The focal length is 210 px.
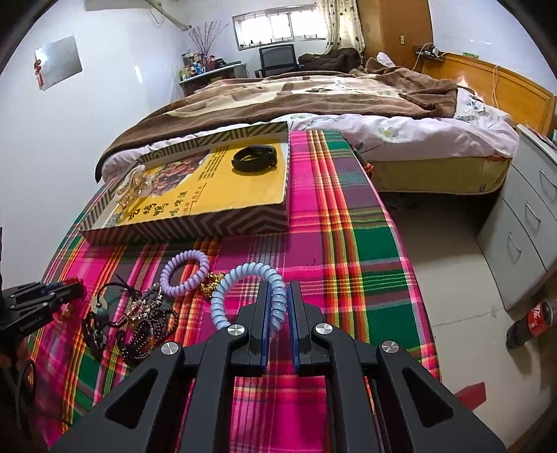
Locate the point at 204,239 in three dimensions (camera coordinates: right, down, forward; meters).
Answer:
(-0.076, 0.006, 0.214)

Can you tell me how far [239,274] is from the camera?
138 millimetres

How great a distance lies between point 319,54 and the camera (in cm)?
184.2

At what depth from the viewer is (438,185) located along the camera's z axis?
0.575m

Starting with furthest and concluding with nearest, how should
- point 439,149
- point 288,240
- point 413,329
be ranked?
point 439,149 > point 288,240 > point 413,329

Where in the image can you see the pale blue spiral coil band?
[243,278]

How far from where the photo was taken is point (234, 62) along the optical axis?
203.9 centimetres

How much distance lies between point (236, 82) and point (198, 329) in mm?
1984

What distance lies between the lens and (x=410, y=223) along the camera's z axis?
2.665ft

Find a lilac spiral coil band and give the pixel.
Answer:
(186, 277)

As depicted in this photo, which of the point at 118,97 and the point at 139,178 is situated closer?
the point at 139,178

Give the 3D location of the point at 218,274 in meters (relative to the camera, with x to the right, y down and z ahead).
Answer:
(-0.052, 0.035, 0.182)

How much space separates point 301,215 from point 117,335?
22.0 centimetres

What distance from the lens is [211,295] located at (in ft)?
0.542

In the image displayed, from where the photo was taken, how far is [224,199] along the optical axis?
0.251 metres

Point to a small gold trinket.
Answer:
[210, 285]

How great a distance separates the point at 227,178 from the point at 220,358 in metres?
0.256

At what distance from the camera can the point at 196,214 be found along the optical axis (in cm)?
18.8

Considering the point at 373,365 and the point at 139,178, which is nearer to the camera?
the point at 373,365

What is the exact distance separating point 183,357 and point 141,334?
0.386 ft
